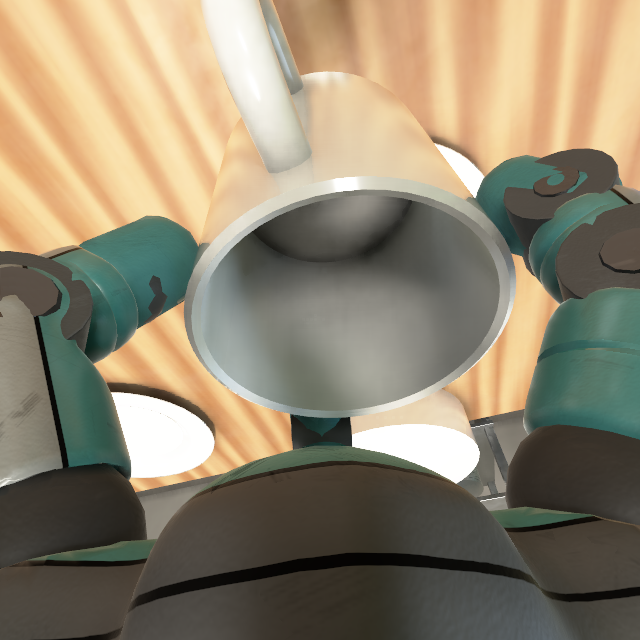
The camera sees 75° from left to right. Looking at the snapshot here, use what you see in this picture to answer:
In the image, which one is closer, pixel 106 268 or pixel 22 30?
pixel 106 268

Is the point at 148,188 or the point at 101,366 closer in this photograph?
the point at 148,188

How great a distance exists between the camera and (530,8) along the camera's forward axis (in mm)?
305

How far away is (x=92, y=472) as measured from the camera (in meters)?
0.058

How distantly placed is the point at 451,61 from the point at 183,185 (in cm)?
25.0

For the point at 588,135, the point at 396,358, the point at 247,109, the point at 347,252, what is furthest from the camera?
the point at 588,135

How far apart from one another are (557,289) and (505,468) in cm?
156.0

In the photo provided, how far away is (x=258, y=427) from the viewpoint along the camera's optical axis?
0.687 m

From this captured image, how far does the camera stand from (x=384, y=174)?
3.21 inches

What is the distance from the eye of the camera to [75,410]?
0.200 feet

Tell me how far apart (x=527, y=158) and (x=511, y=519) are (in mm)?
80

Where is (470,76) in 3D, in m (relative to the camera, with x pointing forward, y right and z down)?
(0.335, 0.122, -0.197)

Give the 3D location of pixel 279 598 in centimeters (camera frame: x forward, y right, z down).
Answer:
(2.6, -0.3, 1.8)

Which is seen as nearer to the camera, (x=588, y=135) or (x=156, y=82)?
(x=156, y=82)

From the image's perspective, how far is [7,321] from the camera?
0.211ft

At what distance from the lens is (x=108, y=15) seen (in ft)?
0.958

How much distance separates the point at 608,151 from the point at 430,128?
0.175m

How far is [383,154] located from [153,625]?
0.286 feet

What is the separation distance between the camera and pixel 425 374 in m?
0.136

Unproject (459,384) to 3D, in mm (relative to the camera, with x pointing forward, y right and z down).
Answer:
(638, 215, 99)

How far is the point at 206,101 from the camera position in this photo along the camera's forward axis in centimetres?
33.5

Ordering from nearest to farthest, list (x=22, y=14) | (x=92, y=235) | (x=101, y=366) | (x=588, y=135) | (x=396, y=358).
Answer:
(x=396, y=358), (x=22, y=14), (x=588, y=135), (x=92, y=235), (x=101, y=366)

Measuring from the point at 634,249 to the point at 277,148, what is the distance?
0.219 feet
